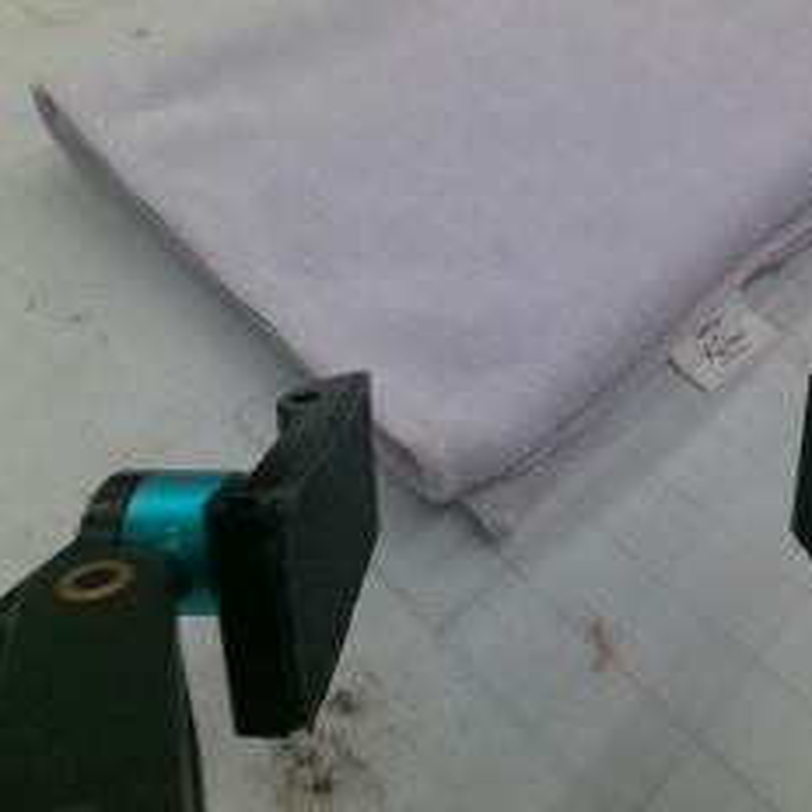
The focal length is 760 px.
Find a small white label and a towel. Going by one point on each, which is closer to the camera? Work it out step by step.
Small white label: at (740, 334), depth ≈ 19.9 cm
Towel: at (474, 166), depth ≈ 23.0 cm
Compare the depths: 19.9 < 23.0
Closer to the camera: small white label
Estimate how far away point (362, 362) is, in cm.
17.8
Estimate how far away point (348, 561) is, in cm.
9.0
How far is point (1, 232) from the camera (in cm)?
21.1
